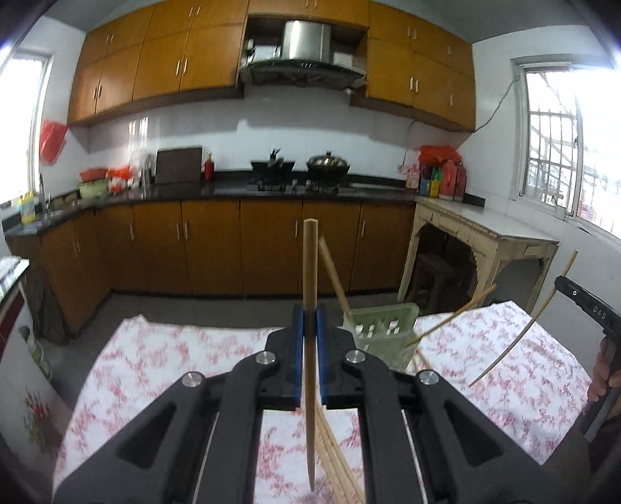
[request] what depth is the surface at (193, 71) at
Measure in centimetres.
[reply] Around 111.8 centimetres
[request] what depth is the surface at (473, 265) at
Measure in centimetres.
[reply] Around 134.2 centimetres
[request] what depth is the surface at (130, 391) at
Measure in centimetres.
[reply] Around 27.9 centimetres
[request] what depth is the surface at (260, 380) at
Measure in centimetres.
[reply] Around 6.9 centimetres
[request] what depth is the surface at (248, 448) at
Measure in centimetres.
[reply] Around 4.2 centimetres
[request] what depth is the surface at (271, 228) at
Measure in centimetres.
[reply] Around 145.7 centimetres
